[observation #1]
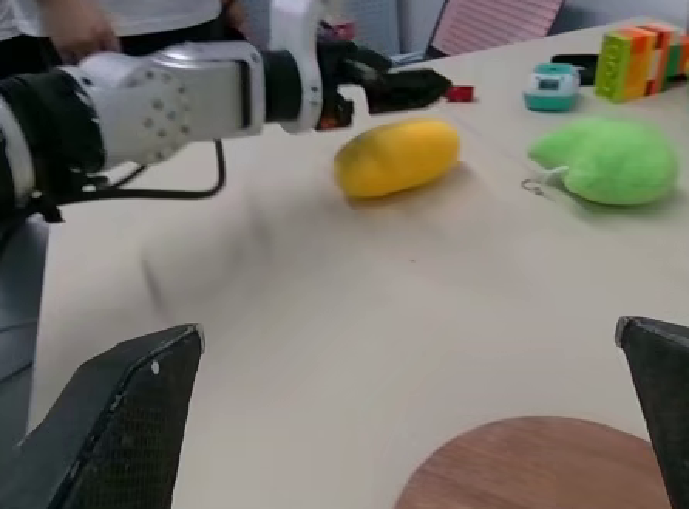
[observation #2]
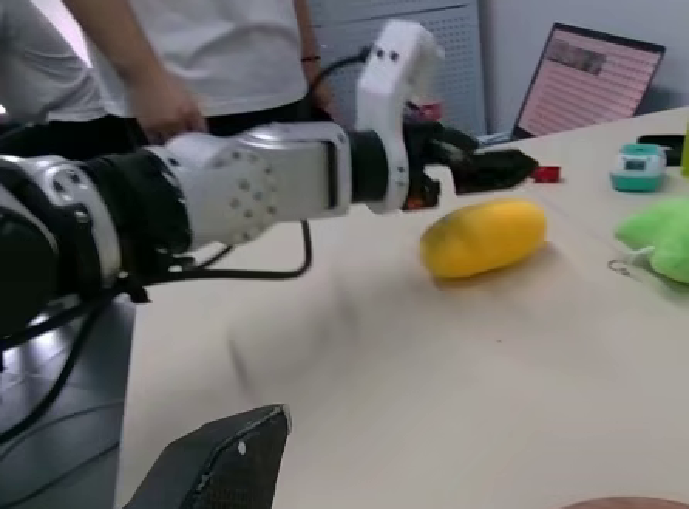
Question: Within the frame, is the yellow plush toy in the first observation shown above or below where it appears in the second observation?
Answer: Above

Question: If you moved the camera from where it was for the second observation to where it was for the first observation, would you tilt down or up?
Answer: Down

